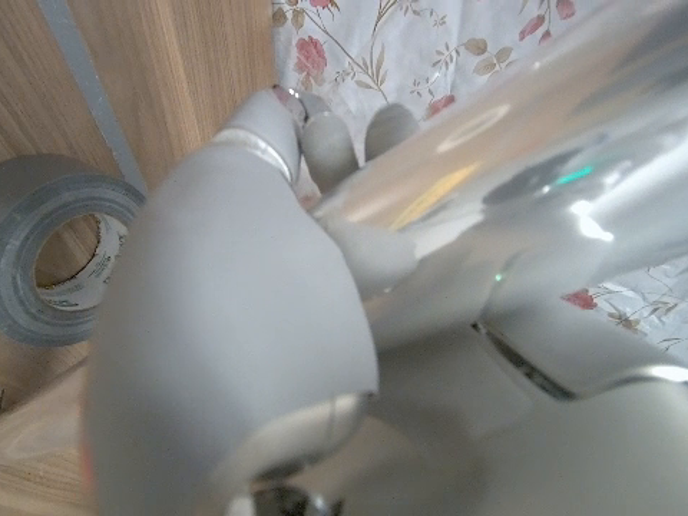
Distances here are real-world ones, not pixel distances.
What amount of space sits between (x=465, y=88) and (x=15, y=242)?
0.472m

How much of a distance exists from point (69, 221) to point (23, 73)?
0.110m

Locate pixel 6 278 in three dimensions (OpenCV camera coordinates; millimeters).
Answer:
(-226, 13, 197)

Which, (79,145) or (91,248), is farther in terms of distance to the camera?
(91,248)

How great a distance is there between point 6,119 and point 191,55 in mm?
177

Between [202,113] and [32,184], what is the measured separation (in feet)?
0.661

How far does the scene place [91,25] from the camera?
23.5 centimetres

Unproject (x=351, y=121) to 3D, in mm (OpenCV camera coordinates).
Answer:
(10, -195, 504)

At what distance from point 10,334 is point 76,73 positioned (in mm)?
187

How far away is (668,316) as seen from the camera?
48.7cm

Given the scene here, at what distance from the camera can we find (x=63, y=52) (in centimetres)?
22.4

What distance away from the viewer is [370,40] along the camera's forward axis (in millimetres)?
425

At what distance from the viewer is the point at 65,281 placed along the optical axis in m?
0.280

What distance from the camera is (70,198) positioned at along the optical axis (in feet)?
0.715

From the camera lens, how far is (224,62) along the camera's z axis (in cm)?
37.3

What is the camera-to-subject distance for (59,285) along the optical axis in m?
0.274

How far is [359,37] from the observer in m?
0.427

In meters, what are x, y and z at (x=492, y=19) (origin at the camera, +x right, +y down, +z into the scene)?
(0.161, -0.241, 0.370)

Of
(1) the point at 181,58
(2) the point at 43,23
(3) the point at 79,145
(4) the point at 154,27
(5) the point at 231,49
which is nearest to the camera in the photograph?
(2) the point at 43,23

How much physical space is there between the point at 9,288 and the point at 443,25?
47.3 centimetres

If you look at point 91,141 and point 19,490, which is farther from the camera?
point 19,490

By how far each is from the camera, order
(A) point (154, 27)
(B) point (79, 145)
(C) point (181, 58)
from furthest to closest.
1. (C) point (181, 58)
2. (A) point (154, 27)
3. (B) point (79, 145)

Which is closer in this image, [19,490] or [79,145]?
[79,145]
